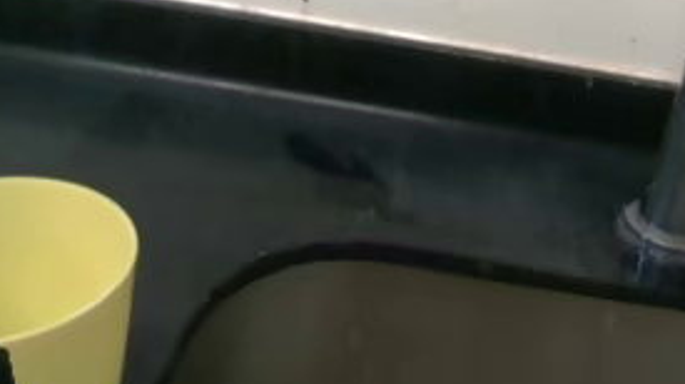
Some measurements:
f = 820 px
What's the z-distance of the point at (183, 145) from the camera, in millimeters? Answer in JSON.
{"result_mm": 452}

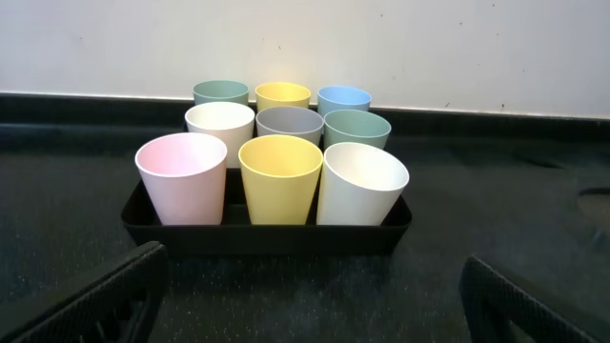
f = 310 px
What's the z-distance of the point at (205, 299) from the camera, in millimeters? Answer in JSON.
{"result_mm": 250}

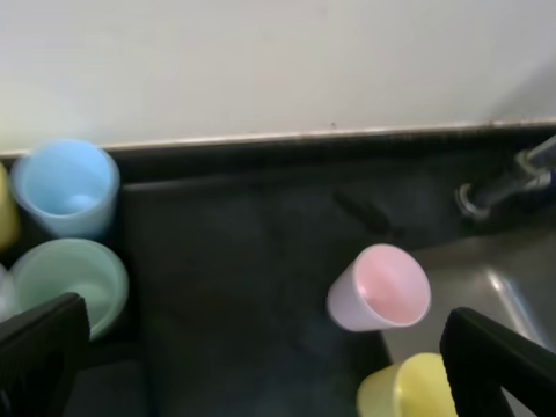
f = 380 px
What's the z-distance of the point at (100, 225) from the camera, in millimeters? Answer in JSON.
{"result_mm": 312}

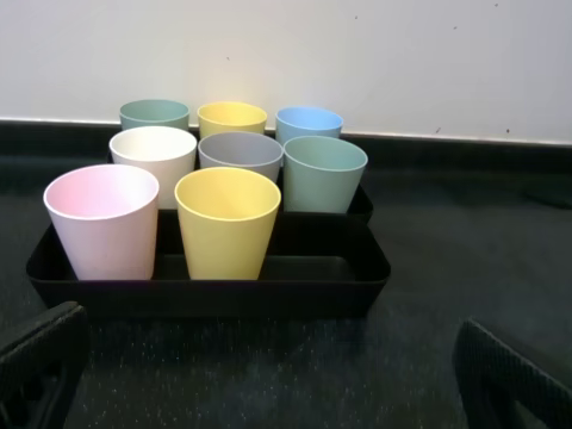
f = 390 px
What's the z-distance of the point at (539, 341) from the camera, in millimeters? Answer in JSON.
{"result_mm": 312}

